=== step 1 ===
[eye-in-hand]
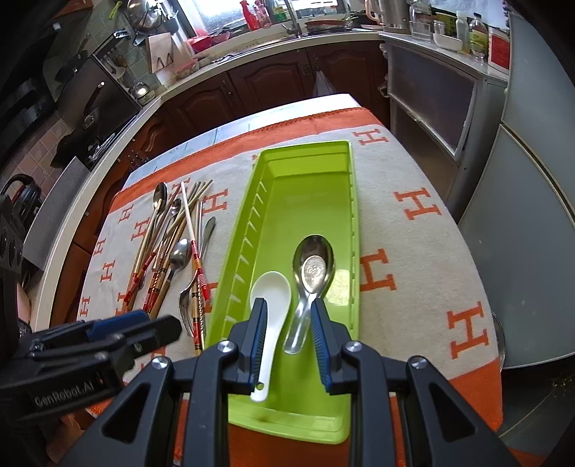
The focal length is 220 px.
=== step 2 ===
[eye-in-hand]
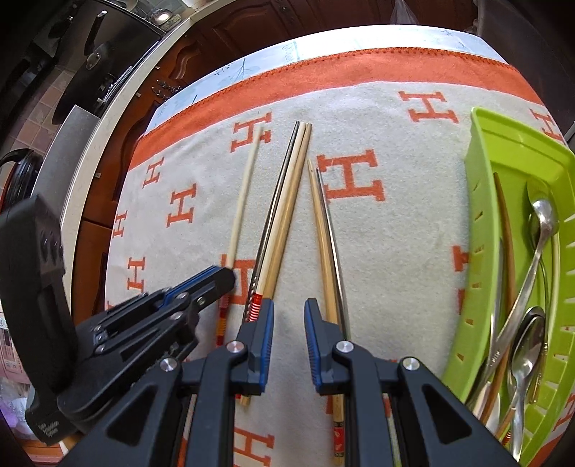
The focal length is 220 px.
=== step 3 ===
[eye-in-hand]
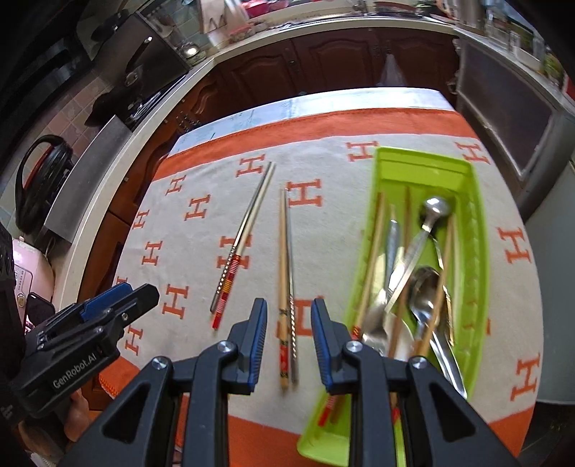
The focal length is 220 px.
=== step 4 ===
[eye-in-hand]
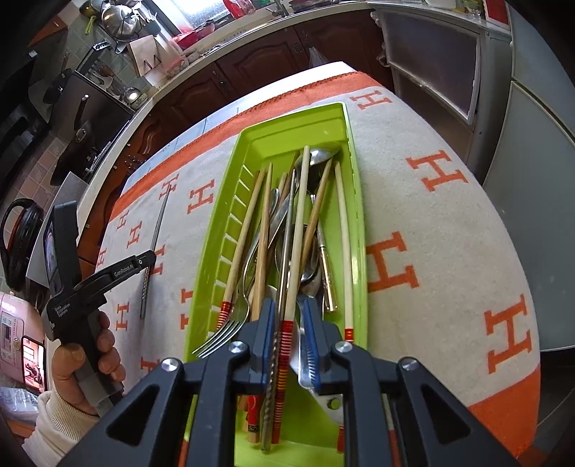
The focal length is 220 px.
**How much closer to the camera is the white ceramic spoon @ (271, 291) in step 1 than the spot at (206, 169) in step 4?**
9.4cm

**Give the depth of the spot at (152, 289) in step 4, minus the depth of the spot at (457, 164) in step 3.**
6.7cm

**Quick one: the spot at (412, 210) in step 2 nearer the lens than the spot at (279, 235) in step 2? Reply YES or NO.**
YES

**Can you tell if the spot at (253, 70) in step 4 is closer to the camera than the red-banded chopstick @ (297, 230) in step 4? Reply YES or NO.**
NO

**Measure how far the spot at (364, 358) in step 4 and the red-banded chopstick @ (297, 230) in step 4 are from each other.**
About 10.4cm

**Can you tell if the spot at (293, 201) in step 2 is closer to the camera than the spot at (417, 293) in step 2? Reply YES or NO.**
NO

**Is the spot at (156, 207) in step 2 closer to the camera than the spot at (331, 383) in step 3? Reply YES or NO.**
NO

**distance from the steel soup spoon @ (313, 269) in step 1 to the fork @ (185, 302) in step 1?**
About 15.3cm

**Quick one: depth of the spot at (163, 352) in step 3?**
About 23.5cm

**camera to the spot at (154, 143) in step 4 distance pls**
About 73.4cm

